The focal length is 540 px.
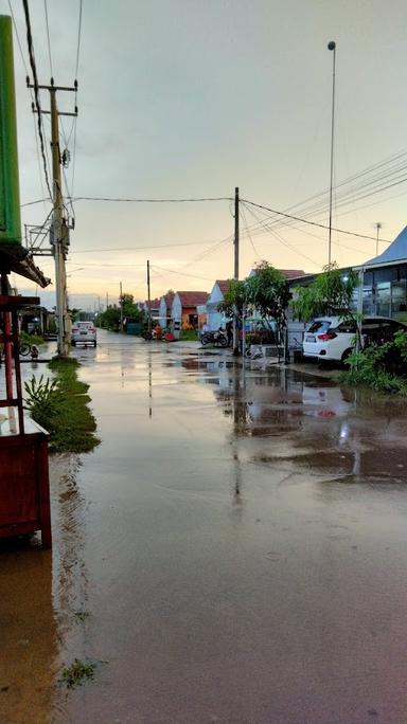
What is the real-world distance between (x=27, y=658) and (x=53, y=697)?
1.13 feet

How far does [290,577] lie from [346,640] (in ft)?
2.39

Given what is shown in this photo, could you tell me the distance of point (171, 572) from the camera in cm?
364

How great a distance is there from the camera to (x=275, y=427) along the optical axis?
865 cm

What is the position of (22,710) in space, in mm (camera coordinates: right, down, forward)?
(-793, 1532, 2357)

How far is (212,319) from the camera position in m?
53.0

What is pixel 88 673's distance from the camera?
2.59m

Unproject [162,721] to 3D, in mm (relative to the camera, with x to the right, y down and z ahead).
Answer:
(-173, 1527, 2281)

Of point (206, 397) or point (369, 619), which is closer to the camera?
point (369, 619)

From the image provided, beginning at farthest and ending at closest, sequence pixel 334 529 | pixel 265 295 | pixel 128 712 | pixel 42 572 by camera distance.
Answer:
1. pixel 265 295
2. pixel 334 529
3. pixel 42 572
4. pixel 128 712

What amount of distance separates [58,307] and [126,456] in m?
15.8

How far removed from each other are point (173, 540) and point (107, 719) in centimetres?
189

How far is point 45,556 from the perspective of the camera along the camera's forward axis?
393cm

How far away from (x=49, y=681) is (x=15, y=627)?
577 millimetres

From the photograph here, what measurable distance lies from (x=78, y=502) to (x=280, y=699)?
307cm

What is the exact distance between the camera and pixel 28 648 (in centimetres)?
281

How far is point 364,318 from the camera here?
15.6 m

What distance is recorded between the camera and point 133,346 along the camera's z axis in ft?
120

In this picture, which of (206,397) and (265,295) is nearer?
(206,397)

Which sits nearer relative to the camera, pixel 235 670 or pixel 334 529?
pixel 235 670

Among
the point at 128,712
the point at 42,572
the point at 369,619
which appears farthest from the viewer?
the point at 42,572

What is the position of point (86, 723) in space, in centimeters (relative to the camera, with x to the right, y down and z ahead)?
(-50, 153, 227)

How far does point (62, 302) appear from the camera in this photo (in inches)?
845
